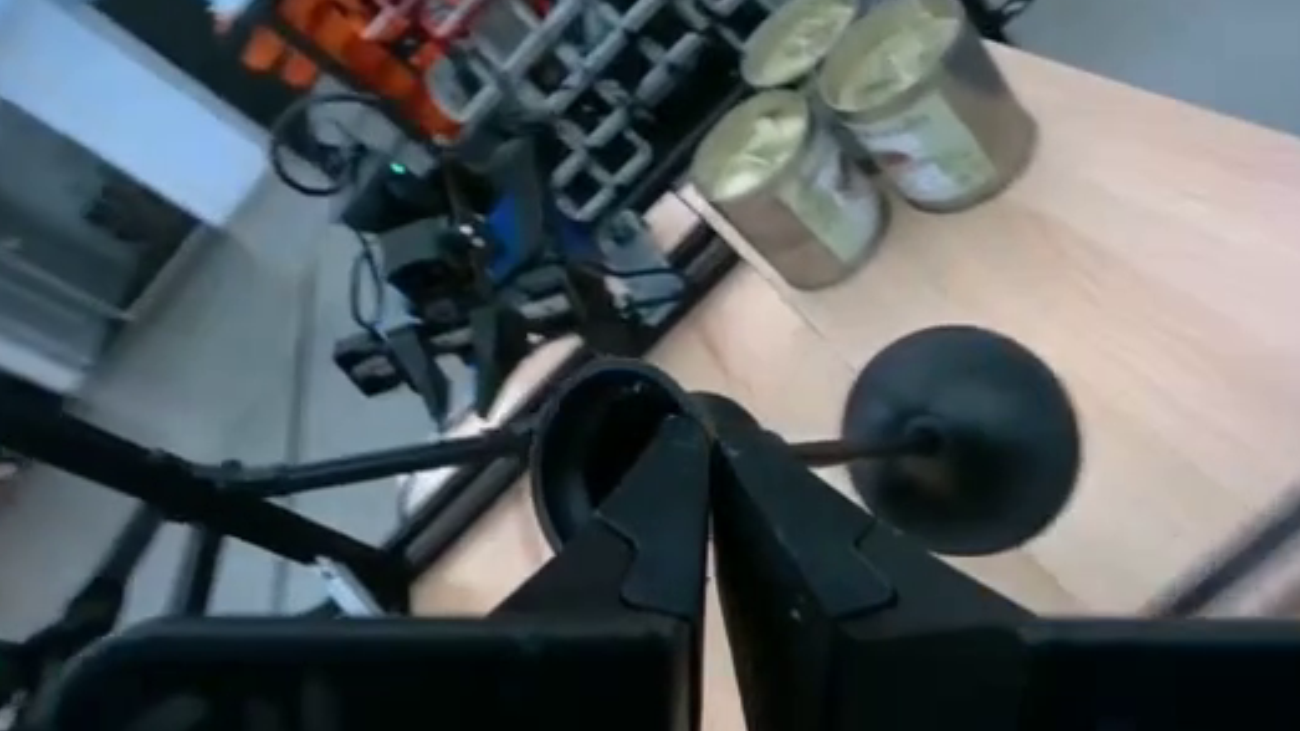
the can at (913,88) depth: 14.9 inches.
